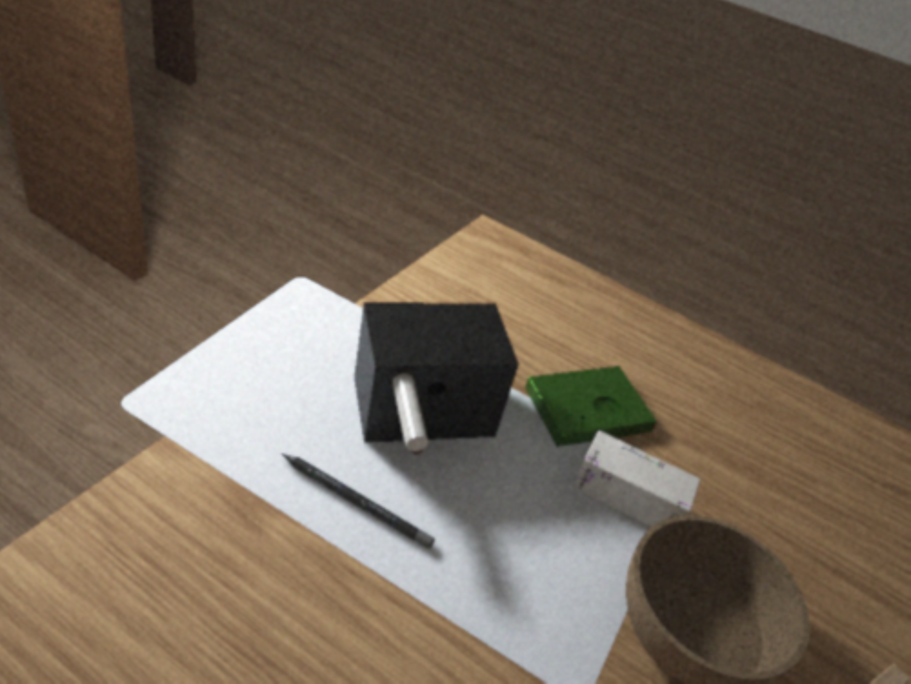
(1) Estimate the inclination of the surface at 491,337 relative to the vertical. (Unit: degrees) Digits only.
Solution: 90
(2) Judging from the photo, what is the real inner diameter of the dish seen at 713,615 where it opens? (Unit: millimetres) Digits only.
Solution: 116
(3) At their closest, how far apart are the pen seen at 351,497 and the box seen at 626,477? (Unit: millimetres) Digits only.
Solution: 134
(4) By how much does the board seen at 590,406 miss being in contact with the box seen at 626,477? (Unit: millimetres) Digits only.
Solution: 16
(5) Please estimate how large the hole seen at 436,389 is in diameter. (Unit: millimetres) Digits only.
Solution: 16
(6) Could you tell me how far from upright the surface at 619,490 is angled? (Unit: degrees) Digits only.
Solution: 1
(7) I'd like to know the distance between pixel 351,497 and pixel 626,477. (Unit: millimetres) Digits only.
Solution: 218
